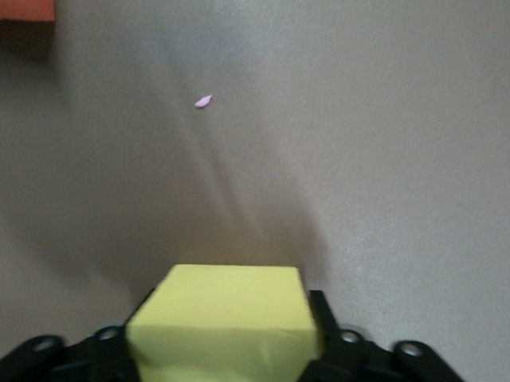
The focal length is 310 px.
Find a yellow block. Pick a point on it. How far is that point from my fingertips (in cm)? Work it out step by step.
Where the fingertips would meet: at (238, 311), depth ≈ 16.4 cm
Yellow block: at (215, 322), depth ≈ 10.4 cm
Ahead = object depth - fingertip depth = 10.4 - 16.4 = -6.0 cm
Right of the fingertips ≈ -0.4 cm
Down from the fingertips ≈ -1.9 cm
Total distance = √(ahead² + right² + down²) = √((-6.0)² + (-0.4)² + (-1.9)²) = 6.3 cm
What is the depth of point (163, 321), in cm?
10.4
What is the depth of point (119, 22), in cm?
14.5
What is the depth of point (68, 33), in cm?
14.6
